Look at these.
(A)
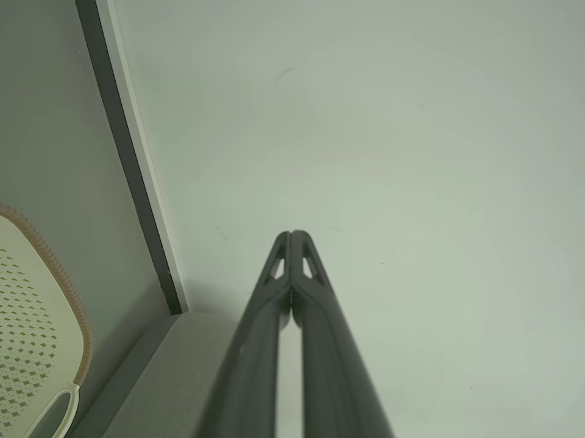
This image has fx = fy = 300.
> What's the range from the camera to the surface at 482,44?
12.8 inches
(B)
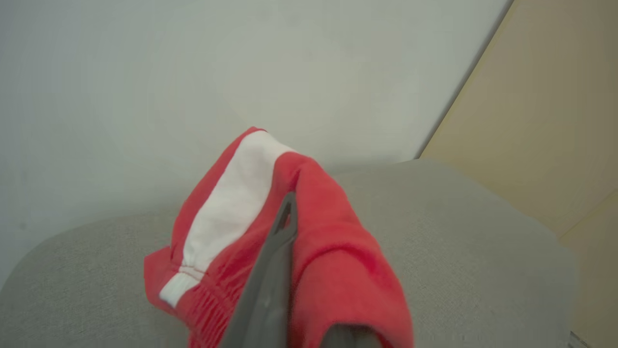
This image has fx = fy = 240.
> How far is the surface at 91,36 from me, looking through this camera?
9.9 inches
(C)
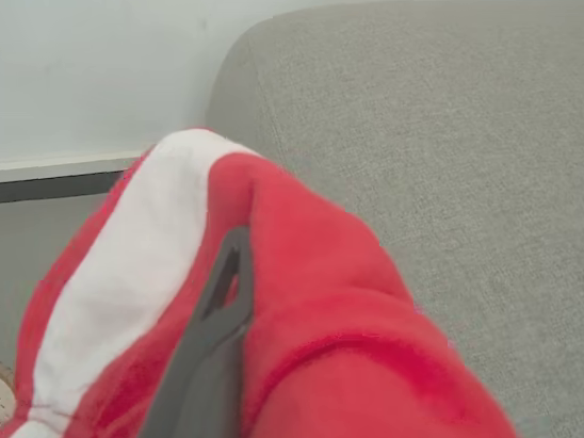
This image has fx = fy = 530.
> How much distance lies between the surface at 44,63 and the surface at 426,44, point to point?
16.8 inches
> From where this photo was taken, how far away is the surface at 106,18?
22.0 inches
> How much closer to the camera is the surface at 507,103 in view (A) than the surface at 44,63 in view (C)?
9.1 inches
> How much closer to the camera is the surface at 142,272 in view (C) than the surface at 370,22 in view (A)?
8.5 inches
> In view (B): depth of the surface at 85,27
9.7 inches
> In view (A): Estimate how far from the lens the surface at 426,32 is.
12.9 inches
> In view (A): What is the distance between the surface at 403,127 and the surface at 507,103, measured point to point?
4.8 inches
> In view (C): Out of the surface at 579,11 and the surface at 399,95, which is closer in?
The surface at 399,95
